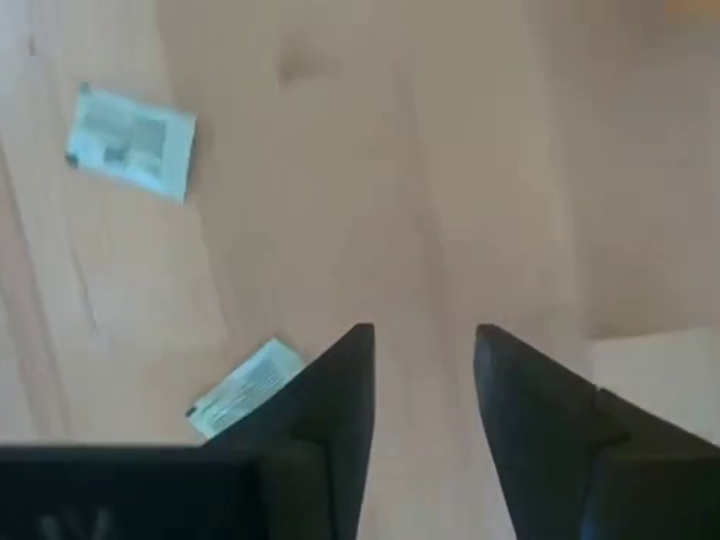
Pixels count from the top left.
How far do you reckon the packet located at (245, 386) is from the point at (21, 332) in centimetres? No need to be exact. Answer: 12cm
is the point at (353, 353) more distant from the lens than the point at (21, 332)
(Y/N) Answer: N
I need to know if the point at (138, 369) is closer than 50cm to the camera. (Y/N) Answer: Y
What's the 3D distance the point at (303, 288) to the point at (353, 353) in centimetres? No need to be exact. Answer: 11cm
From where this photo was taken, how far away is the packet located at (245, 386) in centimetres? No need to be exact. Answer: 21cm
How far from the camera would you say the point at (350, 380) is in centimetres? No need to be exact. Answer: 7cm
